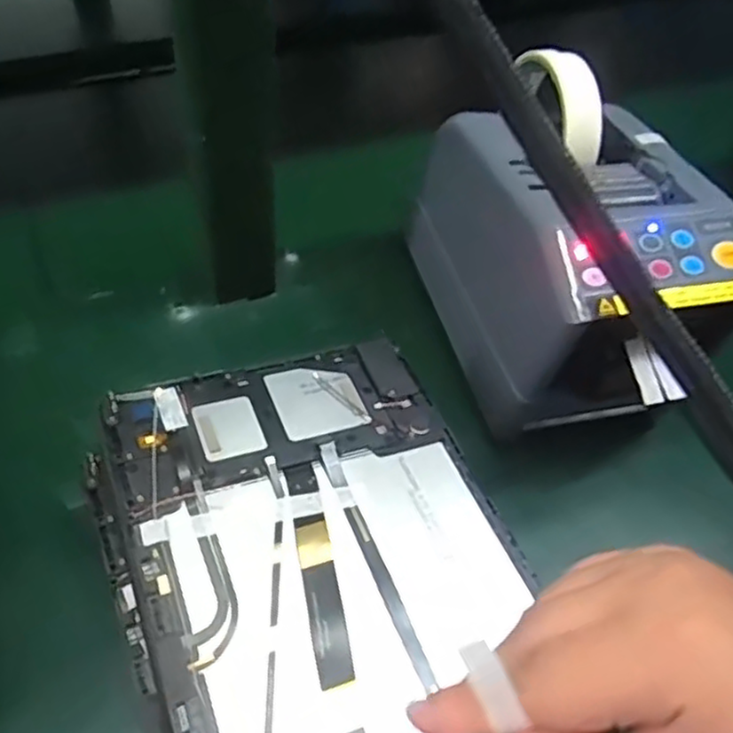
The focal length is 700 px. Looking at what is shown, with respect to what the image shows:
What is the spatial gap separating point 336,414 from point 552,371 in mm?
106

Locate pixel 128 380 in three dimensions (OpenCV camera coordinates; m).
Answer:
(-0.140, 0.008, 0.405)

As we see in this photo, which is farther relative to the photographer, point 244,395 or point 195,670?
point 244,395

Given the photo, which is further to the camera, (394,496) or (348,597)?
(394,496)

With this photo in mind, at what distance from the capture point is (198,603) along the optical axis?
0.834 ft

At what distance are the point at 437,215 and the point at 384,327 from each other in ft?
0.256

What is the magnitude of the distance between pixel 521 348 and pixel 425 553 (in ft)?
0.417

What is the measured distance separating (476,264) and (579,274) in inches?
3.41

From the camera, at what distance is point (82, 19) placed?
36.49 inches

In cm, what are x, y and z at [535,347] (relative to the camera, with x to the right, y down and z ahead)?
(8.2, -0.9, 34.6)

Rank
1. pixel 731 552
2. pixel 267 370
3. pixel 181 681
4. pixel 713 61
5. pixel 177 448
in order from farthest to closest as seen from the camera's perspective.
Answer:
pixel 713 61
pixel 731 552
pixel 267 370
pixel 177 448
pixel 181 681

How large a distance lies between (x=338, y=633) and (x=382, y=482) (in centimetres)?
7.0

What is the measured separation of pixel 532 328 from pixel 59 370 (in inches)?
10.56

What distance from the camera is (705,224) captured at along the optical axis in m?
0.341

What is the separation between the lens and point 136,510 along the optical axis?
0.272 metres

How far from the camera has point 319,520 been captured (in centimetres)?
28.6

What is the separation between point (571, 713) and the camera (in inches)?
6.76

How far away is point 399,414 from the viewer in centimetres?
32.8

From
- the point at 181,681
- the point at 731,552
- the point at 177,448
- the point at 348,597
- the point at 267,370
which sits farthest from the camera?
the point at 731,552

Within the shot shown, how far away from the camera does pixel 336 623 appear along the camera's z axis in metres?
0.257

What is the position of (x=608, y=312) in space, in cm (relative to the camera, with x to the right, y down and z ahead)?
(10.6, -2.3, 31.3)

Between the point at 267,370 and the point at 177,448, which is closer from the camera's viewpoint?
the point at 177,448

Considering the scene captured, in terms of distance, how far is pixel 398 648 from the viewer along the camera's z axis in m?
0.255
